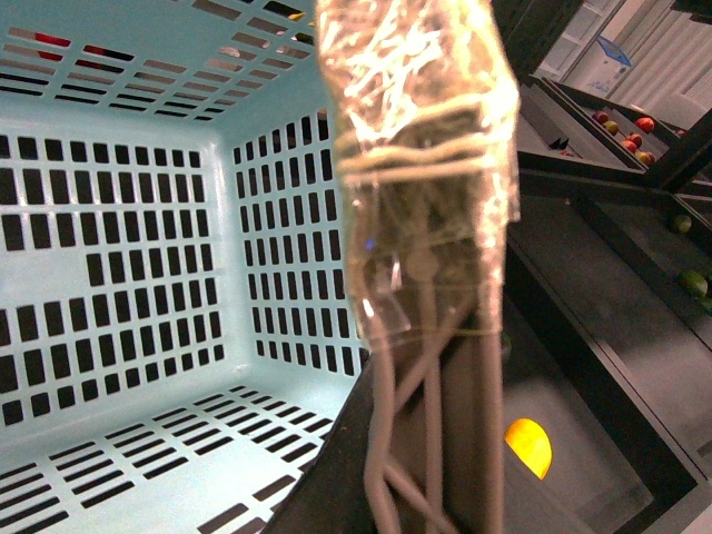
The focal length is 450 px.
What depth would a depth sensor at the camera report for point (138, 452) in cm? Use a full sentence. Point (138, 452) appears at a camera distance of 25.7 cm.
Is it point (312, 145) or point (208, 283) that's closer to the camera? Use a full sentence. Comparing point (312, 145) with point (208, 283), the nearer to the camera is point (312, 145).
Tell me how far into the scene point (308, 131) sits, measured from the camera. [cm] Use a full sentence. Along the camera's viewing axis, point (308, 131) is 28.1 cm out.
what depth is point (690, 456) at
[cm] Use a full sentence. The distance from the camera to point (690, 456) is 69.0 cm.
Straight-line distance, point (690, 456) to point (138, 452) in cm? Use a full sentence. A straight line from point (690, 456) to point (138, 452) would be 80.4 cm long.
dist point (220, 369) to point (651, 295) in cm? Use a full sentence. Going straight from point (220, 369) to point (651, 295) covers 133.2 cm.
What distance is there between point (208, 283) and point (308, 131) in cm? Use a full sentence. Measured point to point, point (208, 283) and point (308, 131) are 13.7 cm apart.
